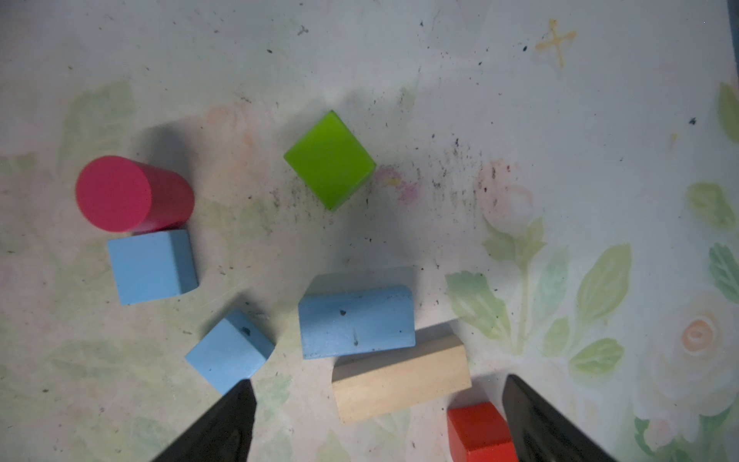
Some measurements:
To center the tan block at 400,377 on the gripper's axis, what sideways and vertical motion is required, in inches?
Go 0.6 inches right and 1.6 inches down.

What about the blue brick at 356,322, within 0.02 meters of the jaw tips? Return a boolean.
false

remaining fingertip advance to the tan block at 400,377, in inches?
That'd be 1.4 inches.

